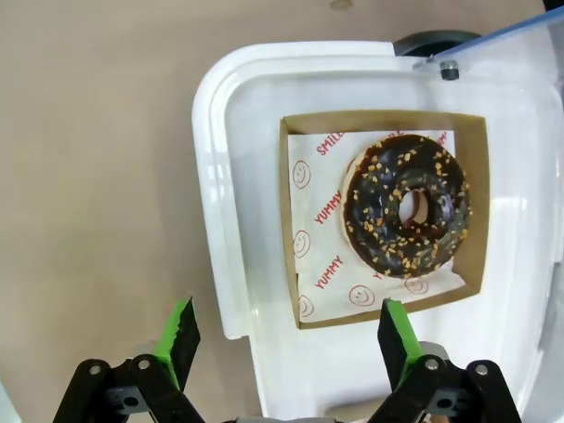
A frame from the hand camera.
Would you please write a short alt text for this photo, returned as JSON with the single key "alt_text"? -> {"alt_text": "A chocolate-glazed donut with nut pieces sits in a paper-lined cardboard tray inside a white plastic container, with black and green gripper fingers in the foreground."}
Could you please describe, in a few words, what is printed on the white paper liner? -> Red smiley faces and words like "YUMMY"
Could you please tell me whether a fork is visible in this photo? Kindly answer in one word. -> No
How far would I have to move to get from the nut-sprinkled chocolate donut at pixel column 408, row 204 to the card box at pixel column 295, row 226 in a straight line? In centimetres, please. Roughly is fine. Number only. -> 8
